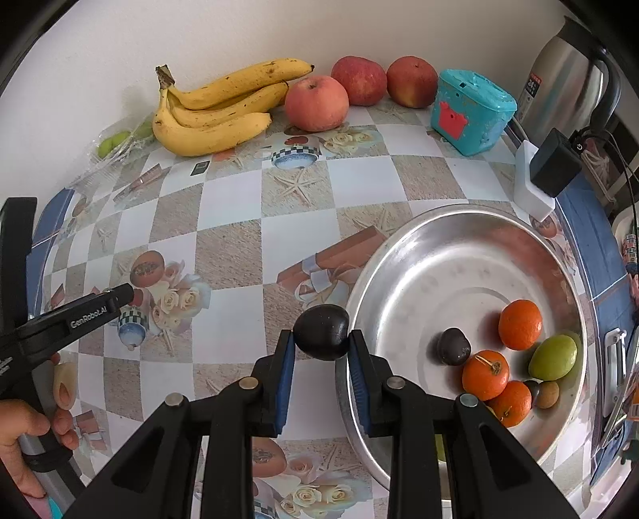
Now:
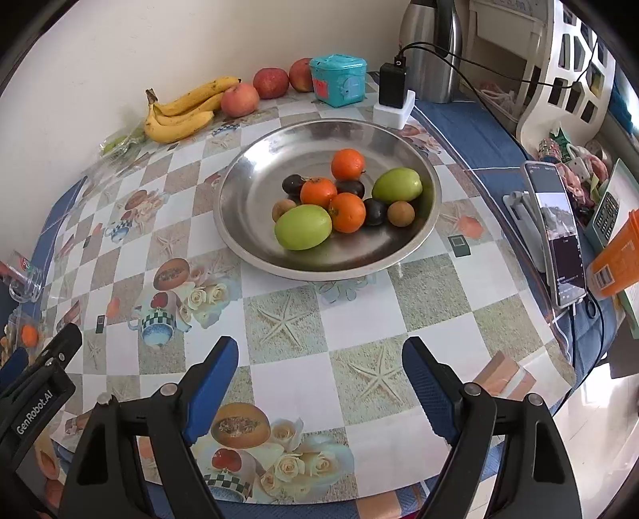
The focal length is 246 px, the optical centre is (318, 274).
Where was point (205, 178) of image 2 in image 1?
[279, 272]
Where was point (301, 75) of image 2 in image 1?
[412, 82]
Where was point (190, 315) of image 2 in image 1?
[298, 510]
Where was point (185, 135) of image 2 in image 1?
[221, 149]
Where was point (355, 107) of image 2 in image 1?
[486, 162]
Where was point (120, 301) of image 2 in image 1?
hidden
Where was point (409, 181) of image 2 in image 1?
[570, 364]
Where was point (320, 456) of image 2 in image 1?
out of view
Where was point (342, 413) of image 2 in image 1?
out of view
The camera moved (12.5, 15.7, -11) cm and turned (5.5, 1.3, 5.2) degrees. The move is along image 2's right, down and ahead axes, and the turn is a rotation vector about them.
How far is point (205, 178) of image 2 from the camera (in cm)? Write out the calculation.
In image 1: (279, 272)
Lens distortion: too large to triangulate
Depth ~ 30.5 cm
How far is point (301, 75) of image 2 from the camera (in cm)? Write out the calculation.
In image 1: (412, 82)
Lens distortion: too large to triangulate
Depth ~ 36.1 cm
